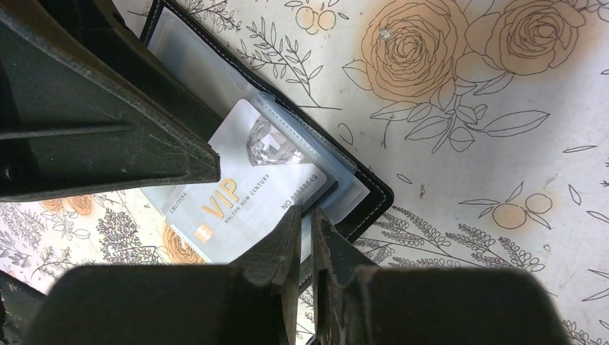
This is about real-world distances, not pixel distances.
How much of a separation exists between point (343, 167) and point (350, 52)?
0.165ft

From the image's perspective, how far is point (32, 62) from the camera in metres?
0.103

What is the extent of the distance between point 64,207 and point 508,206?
306mm

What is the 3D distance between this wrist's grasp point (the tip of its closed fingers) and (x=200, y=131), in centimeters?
6.7

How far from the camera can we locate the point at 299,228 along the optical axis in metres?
0.131

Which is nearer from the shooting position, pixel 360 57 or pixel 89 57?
pixel 89 57

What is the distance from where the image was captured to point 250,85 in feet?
0.510

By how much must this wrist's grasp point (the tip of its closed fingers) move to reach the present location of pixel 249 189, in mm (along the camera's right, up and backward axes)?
(-29, 12, -8)

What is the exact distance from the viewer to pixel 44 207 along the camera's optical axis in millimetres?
261

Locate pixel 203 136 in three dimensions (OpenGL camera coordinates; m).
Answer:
(-0.052, 0.020, -0.155)

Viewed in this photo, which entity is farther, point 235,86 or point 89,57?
point 235,86

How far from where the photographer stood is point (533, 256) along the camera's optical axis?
123 millimetres

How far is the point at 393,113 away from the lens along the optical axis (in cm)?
13.2

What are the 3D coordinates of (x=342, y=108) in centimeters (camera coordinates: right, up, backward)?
(1.6, 3.1, -14.1)

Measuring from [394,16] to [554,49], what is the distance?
0.057m

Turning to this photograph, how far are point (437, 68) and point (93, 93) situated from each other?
12.8 centimetres

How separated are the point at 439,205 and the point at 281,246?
0.249 feet

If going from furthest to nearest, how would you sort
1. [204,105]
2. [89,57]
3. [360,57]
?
[204,105], [360,57], [89,57]

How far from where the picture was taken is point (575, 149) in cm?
11.1

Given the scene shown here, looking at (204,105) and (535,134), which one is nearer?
(535,134)

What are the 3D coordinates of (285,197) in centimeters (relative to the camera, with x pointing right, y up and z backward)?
(-1.1, -1.0, -15.3)

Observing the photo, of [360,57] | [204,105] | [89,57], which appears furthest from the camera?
[204,105]

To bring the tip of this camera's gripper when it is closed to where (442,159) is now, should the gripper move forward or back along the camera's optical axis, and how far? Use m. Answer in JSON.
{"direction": "back", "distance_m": 0.020}

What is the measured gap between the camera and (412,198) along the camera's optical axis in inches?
5.41

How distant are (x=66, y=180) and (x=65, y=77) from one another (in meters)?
0.039

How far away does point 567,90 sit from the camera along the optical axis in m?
0.108

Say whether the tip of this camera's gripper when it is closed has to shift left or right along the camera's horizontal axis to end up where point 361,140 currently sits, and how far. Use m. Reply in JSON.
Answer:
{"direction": "right", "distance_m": 0.025}
